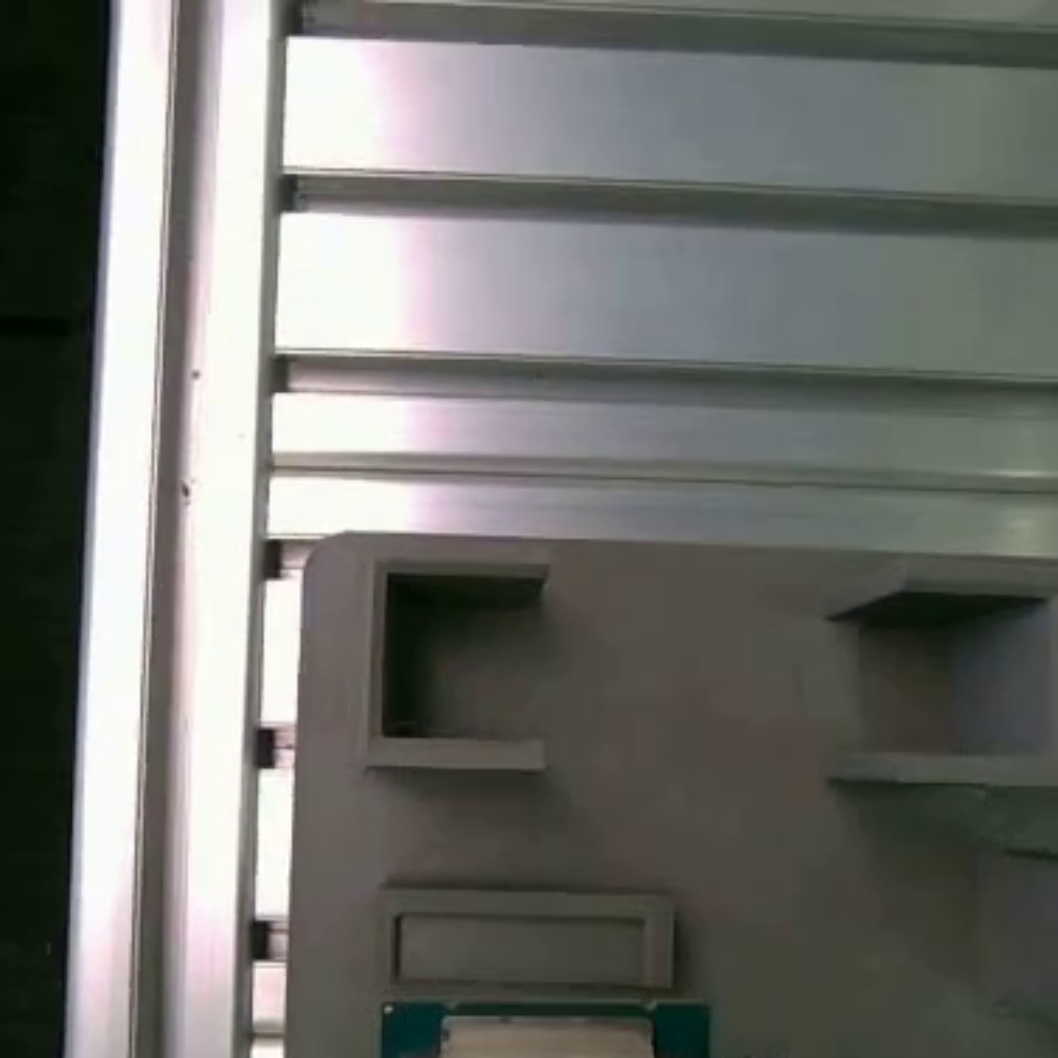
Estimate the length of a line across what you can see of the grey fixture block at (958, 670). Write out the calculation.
Actual size ≈ 3.9 cm
Endpoints: (958, 562), (958, 784)
Apparent size = 784 − 562 = 222 px
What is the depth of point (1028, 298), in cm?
24.2
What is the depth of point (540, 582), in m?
0.20
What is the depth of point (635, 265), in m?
0.24
